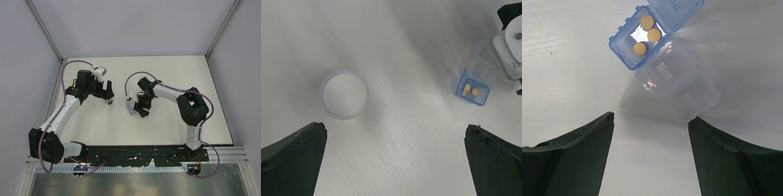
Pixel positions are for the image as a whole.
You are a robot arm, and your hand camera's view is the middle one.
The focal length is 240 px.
Operator: What's the depth of the round container at x=344, y=94 in this frame? Report lengths in inches. Reply in plain English.
Robot: The distance between the lens and the round container at x=344, y=94 is 8.5 inches.
Operator: How far do you reckon the spot at x=369, y=12 is from the spot at x=446, y=46? Report lengths in inches. Reply in plain English.
Robot: Taking depth into account, the spot at x=369, y=12 and the spot at x=446, y=46 are 4.5 inches apart.
Operator: Would the spot at x=446, y=46 be more than 20 inches from the camera in this shot?
Robot: No.
Operator: Would you say the spot at x=369, y=12 sits under 22 inches away from the camera?
Robot: Yes.
Operator: From the camera, how far is the spot at x=416, y=19? Report lengths in inches. Reply in plain English.
Robot: The estimated depth of the spot at x=416, y=19 from the camera is 12.6 inches.
Operator: The spot at x=314, y=47 — depth? Report lengths in inches. Reply in plain English.
Robot: The spot at x=314, y=47 is at a depth of 11.6 inches.
Operator: Depth to the spot at x=472, y=96, please. Report lengths in inches. Reply in plain English.
Robot: Judging by eye, the spot at x=472, y=96 is 13.4 inches from the camera.
Operator: The spot at x=518, y=38 or the spot at x=378, y=141, which one's closer? Reply in plain English.
Robot: Of the two, the spot at x=378, y=141 and the spot at x=518, y=38, the one nearest the camera is the spot at x=518, y=38.
